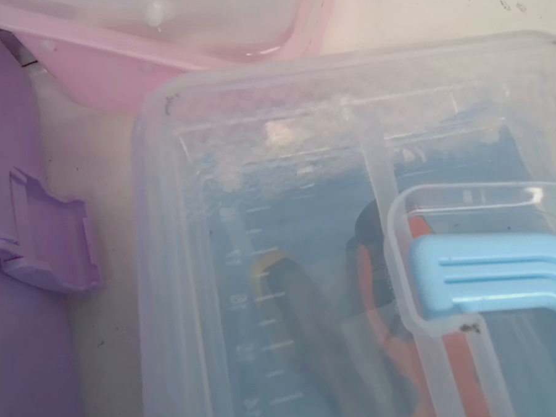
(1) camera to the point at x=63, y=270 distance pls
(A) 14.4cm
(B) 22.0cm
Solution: (B) 22.0cm
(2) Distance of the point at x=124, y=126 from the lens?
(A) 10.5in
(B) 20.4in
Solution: (A) 10.5in
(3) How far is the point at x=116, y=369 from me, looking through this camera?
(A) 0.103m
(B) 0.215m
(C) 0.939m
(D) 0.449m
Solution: (B) 0.215m
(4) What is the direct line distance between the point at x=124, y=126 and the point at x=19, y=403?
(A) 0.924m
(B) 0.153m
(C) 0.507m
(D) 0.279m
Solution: (B) 0.153m
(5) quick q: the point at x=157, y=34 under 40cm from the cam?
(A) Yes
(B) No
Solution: (A) Yes
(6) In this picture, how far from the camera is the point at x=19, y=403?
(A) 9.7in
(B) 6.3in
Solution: (B) 6.3in
